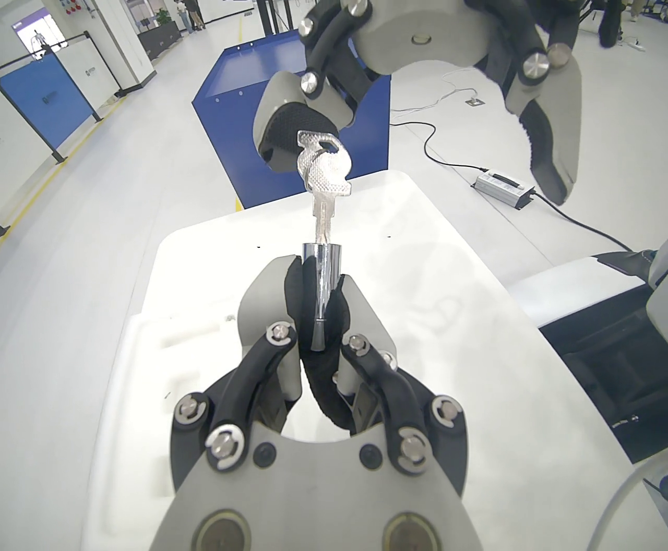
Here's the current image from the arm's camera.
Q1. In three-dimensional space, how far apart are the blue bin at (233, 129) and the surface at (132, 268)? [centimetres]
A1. Roughly 138.7 centimetres.

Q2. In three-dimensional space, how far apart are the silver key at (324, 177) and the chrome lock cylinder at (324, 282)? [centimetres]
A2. Roughly 5.0 centimetres.

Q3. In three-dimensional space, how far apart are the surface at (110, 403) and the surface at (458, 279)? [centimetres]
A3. Roughly 52.7 centimetres.

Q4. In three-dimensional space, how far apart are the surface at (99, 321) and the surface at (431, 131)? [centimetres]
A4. Roughly 252.6 centimetres.

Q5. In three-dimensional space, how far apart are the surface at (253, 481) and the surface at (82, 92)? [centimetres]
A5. Roughly 610.6 centimetres.

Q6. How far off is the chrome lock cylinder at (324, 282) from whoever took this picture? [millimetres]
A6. 112 millimetres from the camera.

